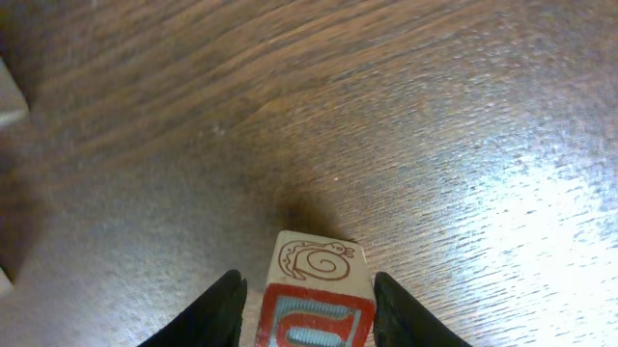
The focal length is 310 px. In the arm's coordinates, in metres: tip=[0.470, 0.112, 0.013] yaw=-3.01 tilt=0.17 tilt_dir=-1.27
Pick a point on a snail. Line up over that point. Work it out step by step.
Snail: pixel (312, 259)
Spot straight below the gripper: (305, 287)
Offset right in the image ~ 0.002 m
Offset up in the image ~ 0.007 m
Image right, in the arm's axes = (cos(yaw), sin(yaw)) = (cos(-3.01), sin(-3.01)) = (-0.991, -0.131)
Image up, in the arm's axes = (-sin(yaw), cos(yaw)) = (0.131, -0.991)
Move = offset right * image right + offset up * image up = 0.002 * (-0.991, -0.131) + 0.007 * (0.131, -0.991) = (-0.001, -0.007) m
Goal = tip + move = (0.470, 0.112) + (-0.001, -0.007) = (0.469, 0.105) m
Length of the move = sqrt((-0.001)**2 + (-0.007)**2) = 0.007 m
Lined up already (within 0.02 m)? 0.007 < 0.02, so yes
